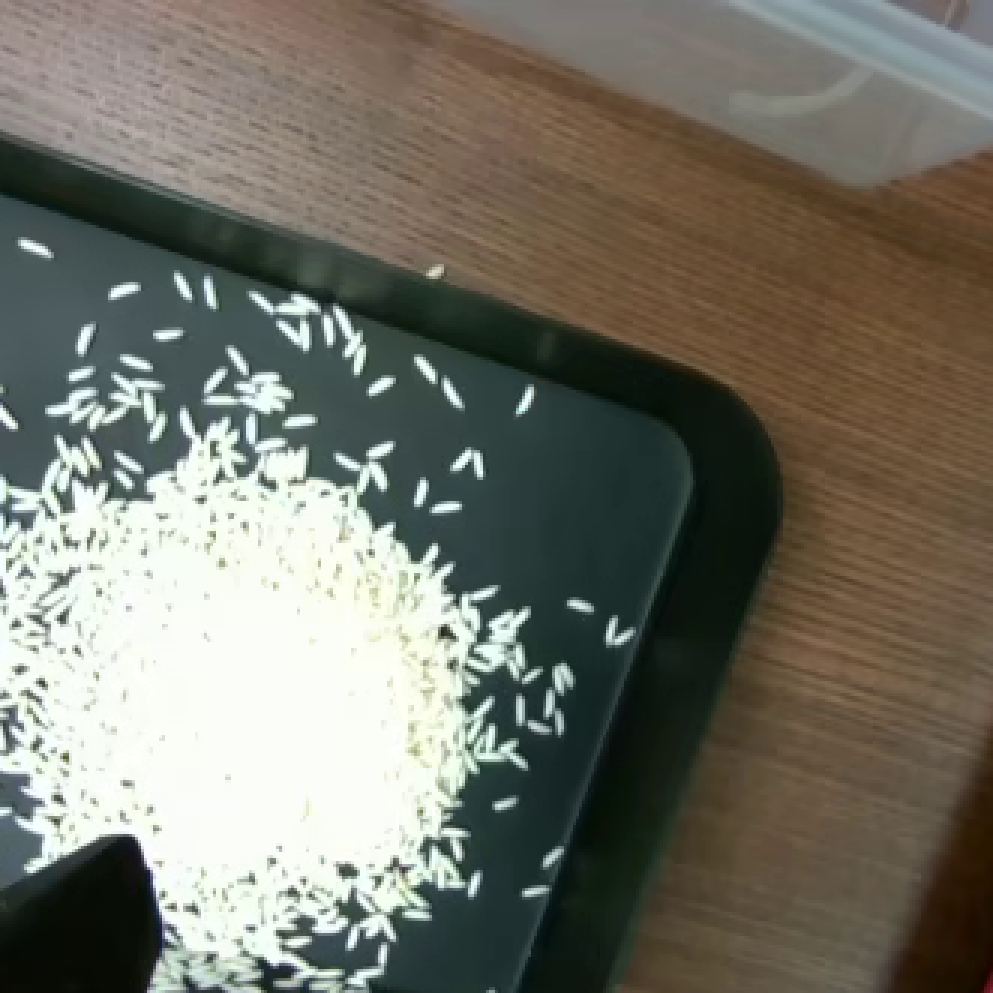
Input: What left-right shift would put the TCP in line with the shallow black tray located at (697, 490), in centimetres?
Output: Right: 1.4 centimeters
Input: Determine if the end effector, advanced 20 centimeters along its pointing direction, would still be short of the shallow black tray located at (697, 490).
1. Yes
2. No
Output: 2
